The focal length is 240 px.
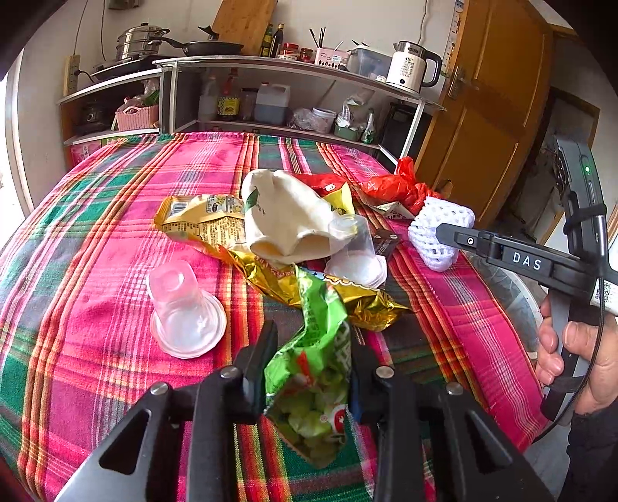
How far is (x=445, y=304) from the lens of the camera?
0.179 m

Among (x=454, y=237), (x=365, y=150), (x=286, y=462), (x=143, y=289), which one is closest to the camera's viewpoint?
(x=286, y=462)

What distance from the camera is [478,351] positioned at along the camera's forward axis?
5.77 inches

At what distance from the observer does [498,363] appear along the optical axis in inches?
5.57

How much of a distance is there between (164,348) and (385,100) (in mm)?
1451

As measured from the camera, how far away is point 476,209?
1.171m

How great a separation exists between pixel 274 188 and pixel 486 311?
0.234m

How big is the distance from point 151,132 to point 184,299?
1.024m

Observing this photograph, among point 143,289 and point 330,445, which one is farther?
point 143,289

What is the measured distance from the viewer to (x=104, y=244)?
151mm

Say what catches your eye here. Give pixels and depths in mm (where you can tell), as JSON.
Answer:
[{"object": "crumpled green snack bag", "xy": [317, 371], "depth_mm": 73}, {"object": "cream paper bag", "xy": [286, 216], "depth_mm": 180}, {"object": "plaid-covered table", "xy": [97, 232]}, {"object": "gold wrapper", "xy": [201, 220], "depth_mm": 183}]

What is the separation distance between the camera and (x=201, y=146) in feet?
1.119

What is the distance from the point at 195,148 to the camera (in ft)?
1.093

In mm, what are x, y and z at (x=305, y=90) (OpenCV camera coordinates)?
(-1, -938, 1026)

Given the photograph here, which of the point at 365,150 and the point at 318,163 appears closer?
the point at 318,163

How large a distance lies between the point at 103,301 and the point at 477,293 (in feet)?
1.079

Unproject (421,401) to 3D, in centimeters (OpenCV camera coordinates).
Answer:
(3.9, 4.5, 6.3)

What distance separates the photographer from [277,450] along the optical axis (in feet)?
0.284
